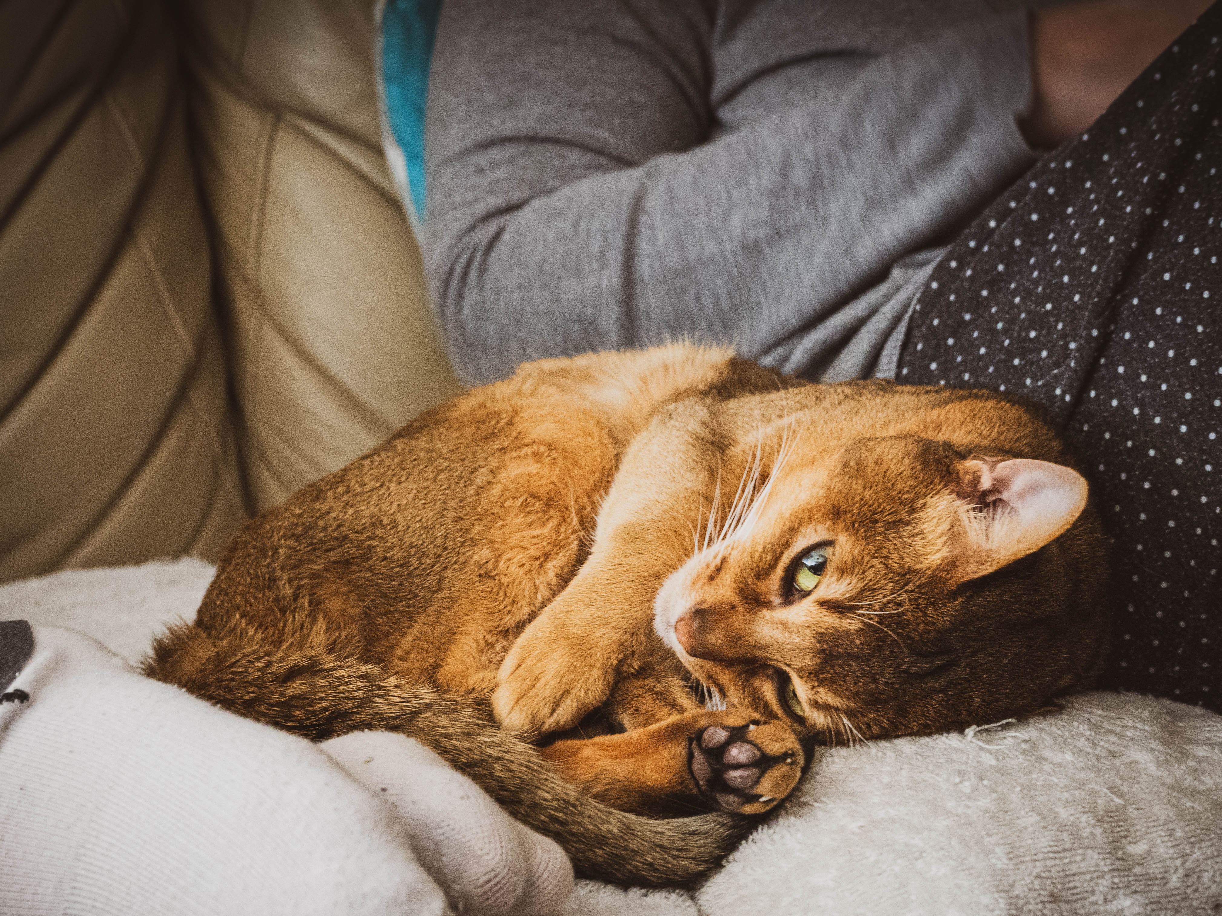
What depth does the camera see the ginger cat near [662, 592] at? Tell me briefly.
Approximately 16.3 in.
